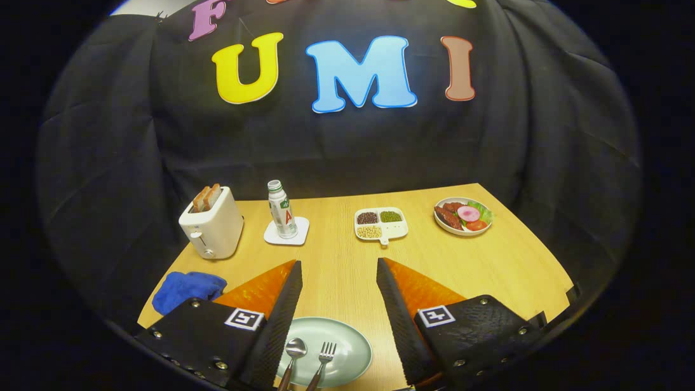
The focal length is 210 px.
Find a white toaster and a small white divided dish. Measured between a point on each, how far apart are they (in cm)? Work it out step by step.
White toaster: pixel (212, 227), depth ≈ 41.0 cm
Small white divided dish: pixel (396, 228), depth ≈ 56.2 cm
Offset in the image plane ≈ 47.2 cm
Depth offset = 56.2 − 41.0 = 15.2 cm
Straight-line distance = √(offset in the image plane² + depth offset²) = √(47.2² + 15.2²) = 49.6 cm
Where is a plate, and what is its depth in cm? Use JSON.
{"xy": [455, 198], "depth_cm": 64.5}
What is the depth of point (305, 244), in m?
0.547
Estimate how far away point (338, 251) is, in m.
0.515
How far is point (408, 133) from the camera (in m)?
0.638
